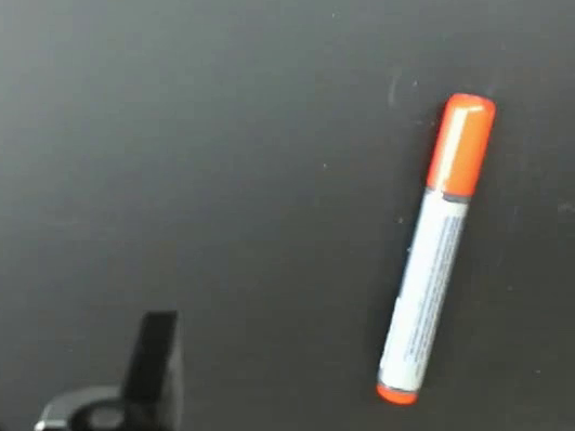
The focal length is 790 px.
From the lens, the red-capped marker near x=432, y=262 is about 320 mm away.
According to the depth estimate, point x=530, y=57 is 315 mm from the camera.
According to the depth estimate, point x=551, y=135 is 324 mm from the camera.
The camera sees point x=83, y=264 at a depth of 324 mm.
